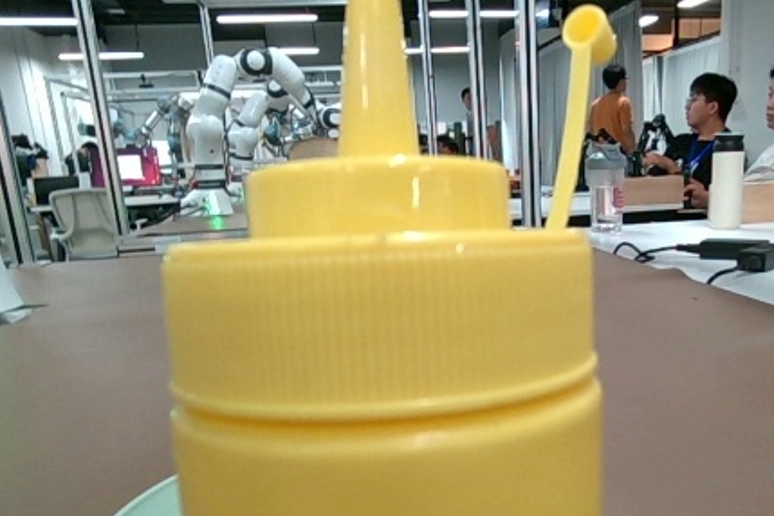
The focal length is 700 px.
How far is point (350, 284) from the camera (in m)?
0.07
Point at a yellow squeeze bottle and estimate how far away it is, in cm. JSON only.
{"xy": [387, 421], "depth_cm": 7.4}
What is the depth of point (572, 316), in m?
0.08
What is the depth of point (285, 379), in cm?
7.3
